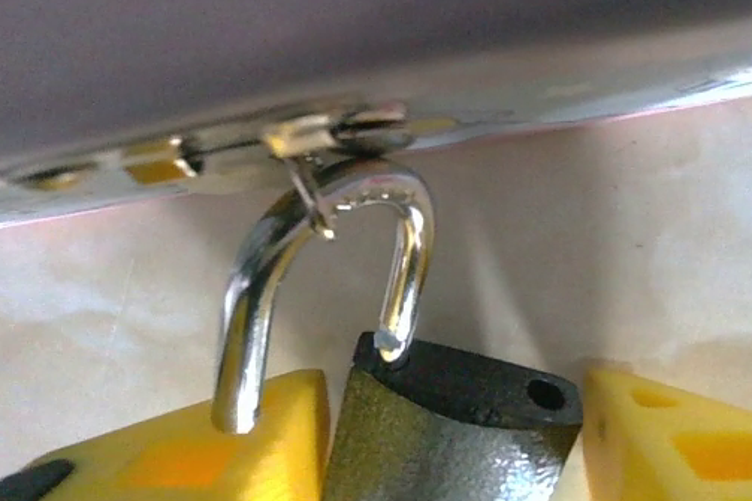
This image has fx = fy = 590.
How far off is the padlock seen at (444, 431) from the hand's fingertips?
About 0.6 in.
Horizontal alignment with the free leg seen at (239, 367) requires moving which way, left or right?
Left.
